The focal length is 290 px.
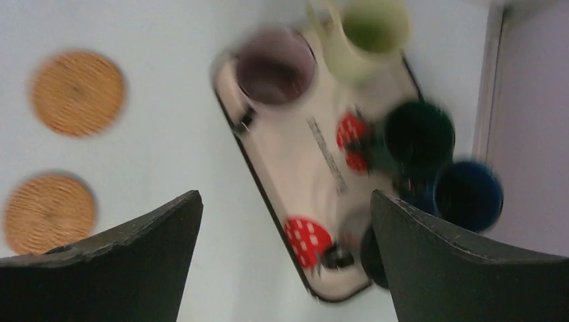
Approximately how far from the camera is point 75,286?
0.061 metres

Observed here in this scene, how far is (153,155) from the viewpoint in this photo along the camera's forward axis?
1.182 ft

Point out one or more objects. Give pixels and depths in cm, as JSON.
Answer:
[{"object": "tray", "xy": [302, 144], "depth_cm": 39.0}]

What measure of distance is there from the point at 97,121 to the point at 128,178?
0.079 meters

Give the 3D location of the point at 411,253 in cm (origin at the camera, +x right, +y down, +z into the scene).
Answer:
(4.4, 3.2, 10.0)

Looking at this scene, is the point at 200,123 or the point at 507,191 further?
the point at 507,191

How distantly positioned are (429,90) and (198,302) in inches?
17.09

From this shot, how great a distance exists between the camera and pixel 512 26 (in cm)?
47.5

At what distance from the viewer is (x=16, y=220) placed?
0.328 m

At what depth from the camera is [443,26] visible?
0.446 meters

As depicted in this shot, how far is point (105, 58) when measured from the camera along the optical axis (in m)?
0.359

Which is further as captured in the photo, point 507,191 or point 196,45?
point 507,191

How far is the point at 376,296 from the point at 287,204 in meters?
0.176

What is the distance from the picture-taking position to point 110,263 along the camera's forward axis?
0.241ft

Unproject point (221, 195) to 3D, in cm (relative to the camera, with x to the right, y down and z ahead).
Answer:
(-8.3, 4.3, 36.9)

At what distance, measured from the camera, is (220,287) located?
360 millimetres

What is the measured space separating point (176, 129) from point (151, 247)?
0.297m

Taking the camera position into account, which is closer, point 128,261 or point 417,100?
point 128,261
